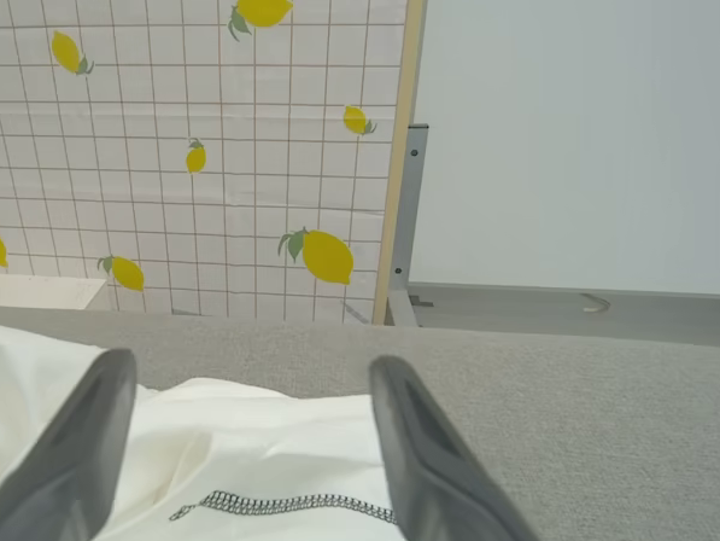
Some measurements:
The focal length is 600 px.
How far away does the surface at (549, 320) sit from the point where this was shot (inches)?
47.5 inches

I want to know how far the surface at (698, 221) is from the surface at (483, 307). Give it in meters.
0.372 meters

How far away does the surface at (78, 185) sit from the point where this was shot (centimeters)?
88.1 centimeters

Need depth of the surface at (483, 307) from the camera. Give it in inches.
47.6 inches

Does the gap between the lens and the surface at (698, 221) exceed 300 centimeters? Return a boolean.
False

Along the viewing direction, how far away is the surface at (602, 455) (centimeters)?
34.5 centimeters

